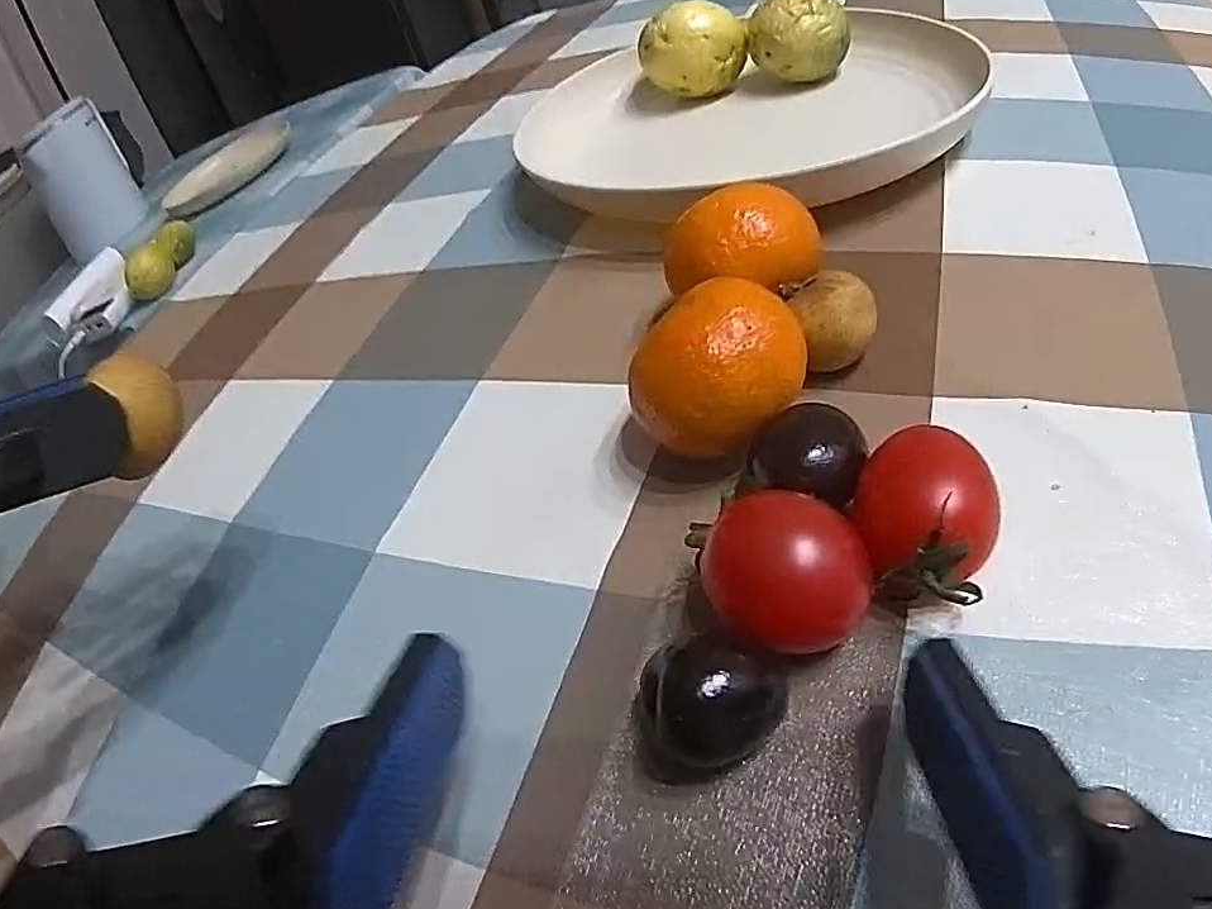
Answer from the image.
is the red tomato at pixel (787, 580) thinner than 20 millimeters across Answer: No
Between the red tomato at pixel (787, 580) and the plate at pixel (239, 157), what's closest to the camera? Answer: The red tomato
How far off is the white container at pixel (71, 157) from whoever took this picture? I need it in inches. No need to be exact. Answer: 30 inches
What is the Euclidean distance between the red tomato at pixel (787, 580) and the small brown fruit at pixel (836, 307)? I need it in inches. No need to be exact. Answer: 3 inches
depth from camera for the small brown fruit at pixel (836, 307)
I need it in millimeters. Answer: 182 millimeters
